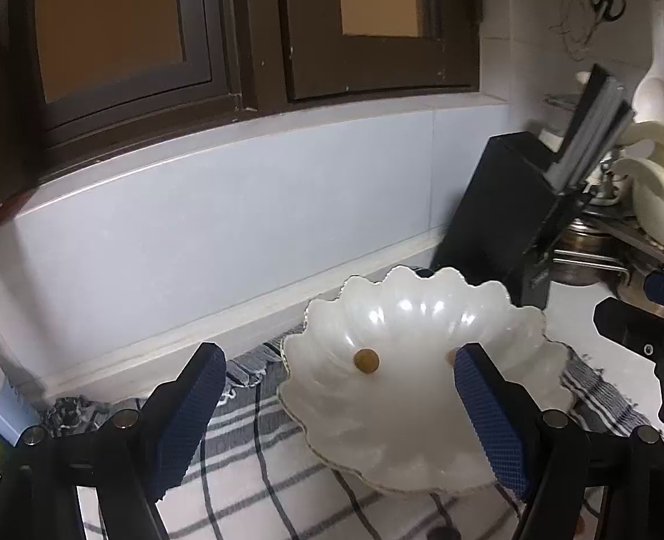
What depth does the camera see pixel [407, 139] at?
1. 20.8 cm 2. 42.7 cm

2.

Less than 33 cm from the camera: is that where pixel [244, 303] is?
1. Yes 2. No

2.

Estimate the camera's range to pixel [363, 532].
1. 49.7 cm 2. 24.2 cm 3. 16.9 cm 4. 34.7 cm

2.

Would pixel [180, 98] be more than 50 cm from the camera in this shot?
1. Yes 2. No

2.

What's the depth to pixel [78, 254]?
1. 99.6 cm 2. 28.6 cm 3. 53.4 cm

2.

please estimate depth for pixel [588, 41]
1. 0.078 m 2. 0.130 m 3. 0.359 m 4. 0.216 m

3.

